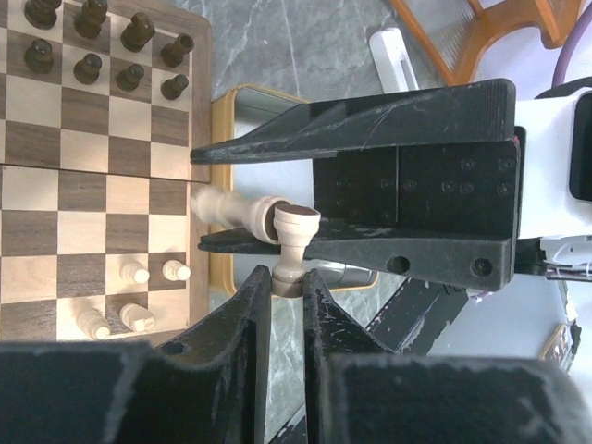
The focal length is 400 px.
<question>Checking: how far is the point at (15,243) from my camera right now? I need it in centimeters.</question>
<answer>Roughly 25.9 cm.</answer>
<question>the camera and the point at (340,334) less than 20 cm apart? Reply YES or NO.</question>
<answer>YES.</answer>
<question>How far is the point at (30,392) from where the picture was taken? I need it in centimeters.</question>
<answer>Roughly 3.3 cm.</answer>
<question>The point at (77,132) and the point at (340,334): distance? I need it in centimeters.</question>
<answer>Roughly 27.2 cm.</answer>
<question>Compute the depth of the point at (77,132) in camera coordinates. I need it in centimeters.</question>
<answer>Roughly 28.3 cm.</answer>
<question>What is the direct line distance between the point at (513,331) and the point at (30,392)? I need it in centimeters.</question>
<answer>Roughly 85.5 cm.</answer>
<question>Let me know the depth of the point at (513,331). I need it in centimeters.</question>
<answer>Roughly 74.3 cm.</answer>
<question>Now find how far the point at (15,243) is from the point at (400,173). I need it in centimeters.</question>
<answer>Roughly 24.4 cm.</answer>
